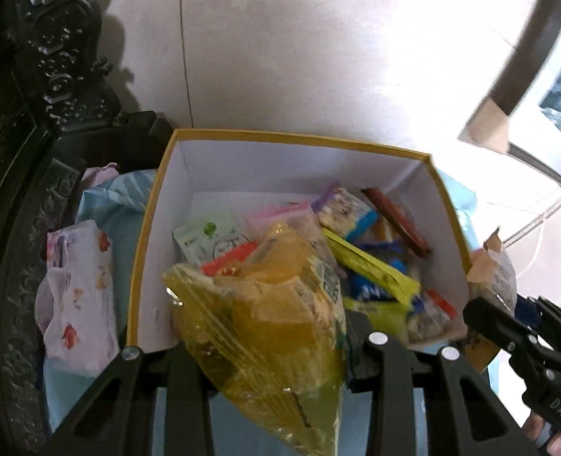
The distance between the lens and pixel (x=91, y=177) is 29.1 cm.
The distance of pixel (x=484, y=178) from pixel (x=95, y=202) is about 77.0 cm.
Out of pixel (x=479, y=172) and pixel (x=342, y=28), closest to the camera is pixel (x=342, y=28).
